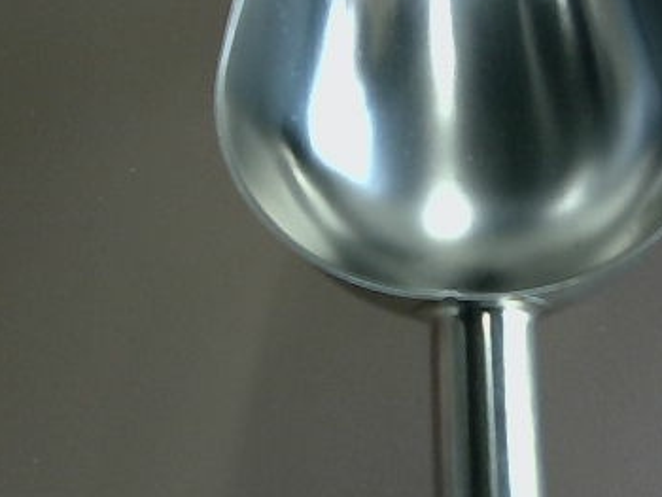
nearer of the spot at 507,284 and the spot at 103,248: The spot at 507,284.
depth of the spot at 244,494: 13.1 inches.
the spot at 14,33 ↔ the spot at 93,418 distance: 6.5 inches.
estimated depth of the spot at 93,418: 13.7 inches.
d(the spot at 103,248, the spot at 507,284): 8.9 inches.
